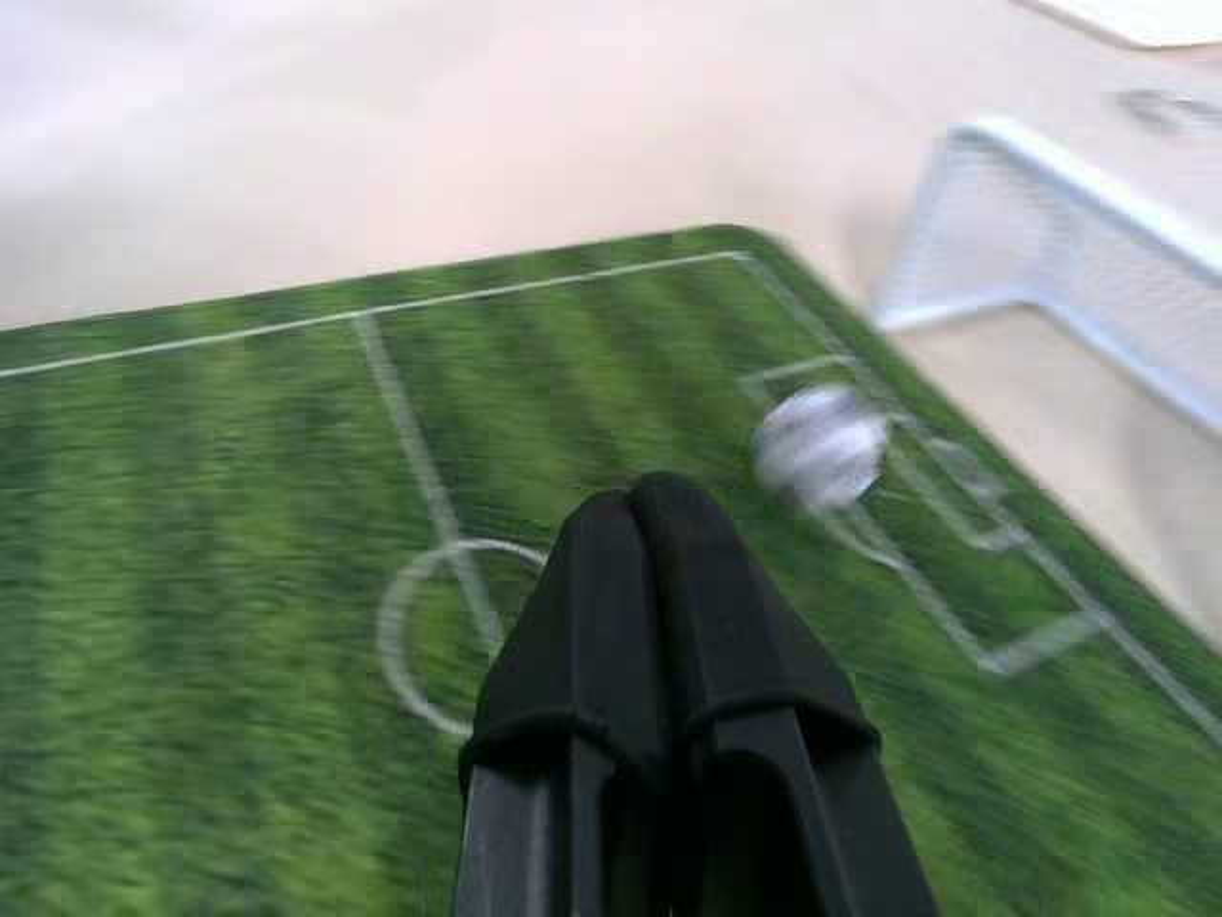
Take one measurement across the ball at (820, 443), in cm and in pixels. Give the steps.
Real size ~ 2.5 cm
Opposite edges: (780, 403), (868, 491)
Apparent size = sqrt((868 - 780)**2 + (491 - 403)**2) = 124 px
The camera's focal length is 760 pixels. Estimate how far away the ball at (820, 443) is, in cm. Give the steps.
Depth = focal length * real size / apparent size = 760 * 2.5 / 124 = 15.3 cm
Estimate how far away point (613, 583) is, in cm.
7.0
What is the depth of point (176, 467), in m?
0.143
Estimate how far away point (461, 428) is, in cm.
15.7
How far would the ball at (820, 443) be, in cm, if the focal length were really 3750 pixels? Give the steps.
Depth = focal length * real size / apparent size = 3750 * 2.5 / 124 = 75.6 cm
